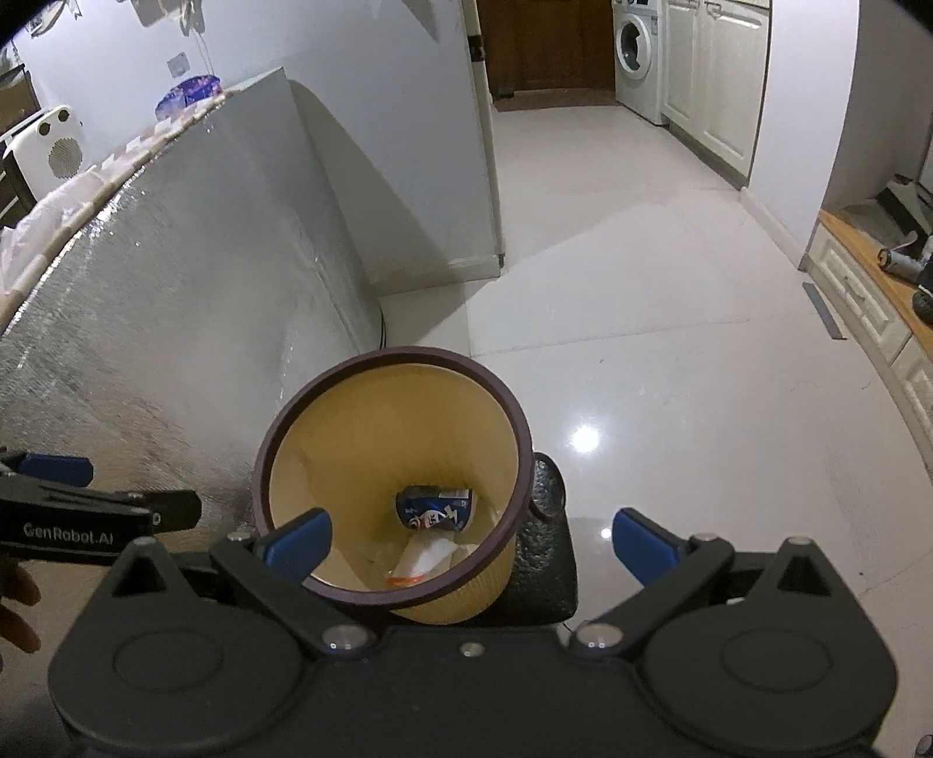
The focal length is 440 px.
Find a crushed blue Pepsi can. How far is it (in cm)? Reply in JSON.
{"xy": [423, 509], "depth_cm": 54.0}
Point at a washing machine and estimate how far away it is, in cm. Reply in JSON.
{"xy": [633, 51], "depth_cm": 176.0}
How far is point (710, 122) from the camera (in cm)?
142.5
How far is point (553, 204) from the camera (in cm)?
146.8
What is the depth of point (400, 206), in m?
1.041
